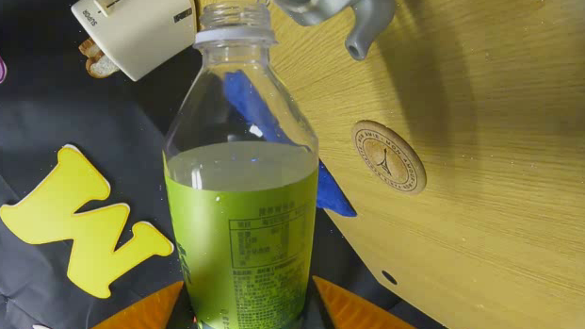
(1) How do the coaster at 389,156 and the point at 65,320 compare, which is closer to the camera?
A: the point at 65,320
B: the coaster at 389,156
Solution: B: the coaster at 389,156
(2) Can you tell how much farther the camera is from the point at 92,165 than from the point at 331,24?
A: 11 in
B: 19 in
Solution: A: 11 in
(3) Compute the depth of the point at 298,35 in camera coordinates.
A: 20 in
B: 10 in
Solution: B: 10 in
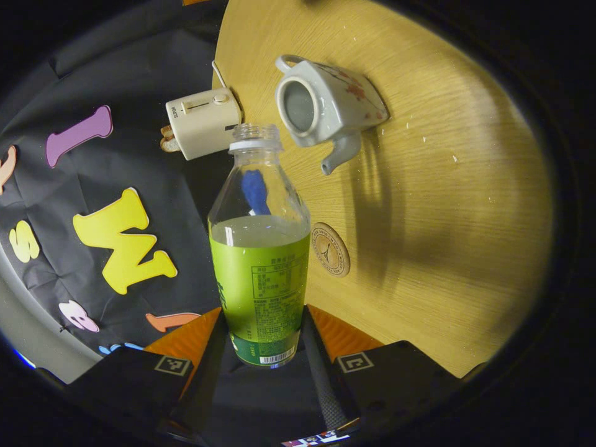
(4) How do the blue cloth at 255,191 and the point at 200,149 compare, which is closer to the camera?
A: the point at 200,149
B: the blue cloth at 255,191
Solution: B: the blue cloth at 255,191
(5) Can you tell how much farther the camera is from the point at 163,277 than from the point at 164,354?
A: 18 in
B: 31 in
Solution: A: 18 in
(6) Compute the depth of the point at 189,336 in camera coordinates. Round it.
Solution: 3 in
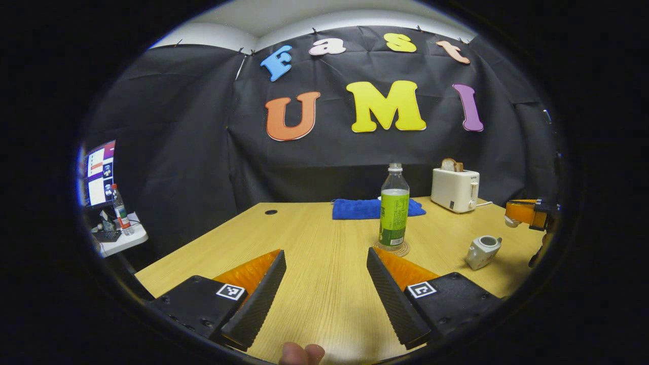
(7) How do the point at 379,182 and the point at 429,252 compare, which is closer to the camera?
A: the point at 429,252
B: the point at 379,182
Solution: A: the point at 429,252
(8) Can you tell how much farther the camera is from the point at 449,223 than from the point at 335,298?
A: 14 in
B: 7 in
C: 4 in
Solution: B: 7 in
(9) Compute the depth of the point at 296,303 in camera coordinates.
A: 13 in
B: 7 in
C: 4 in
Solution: B: 7 in
